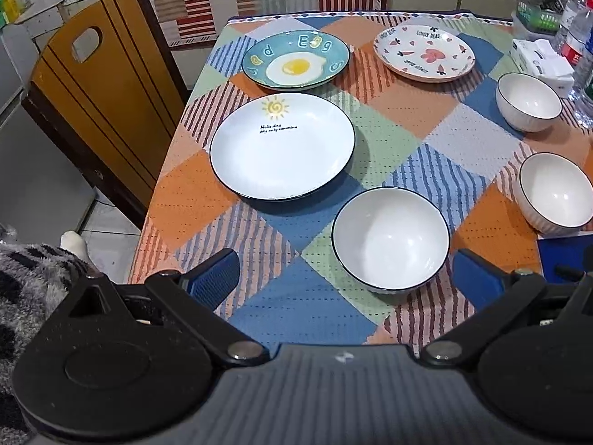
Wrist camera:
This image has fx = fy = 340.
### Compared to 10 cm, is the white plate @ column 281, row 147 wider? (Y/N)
Y

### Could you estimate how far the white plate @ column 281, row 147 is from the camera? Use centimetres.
49.0

